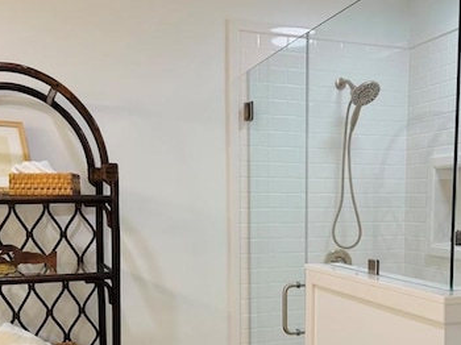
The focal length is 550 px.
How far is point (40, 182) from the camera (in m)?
1.95
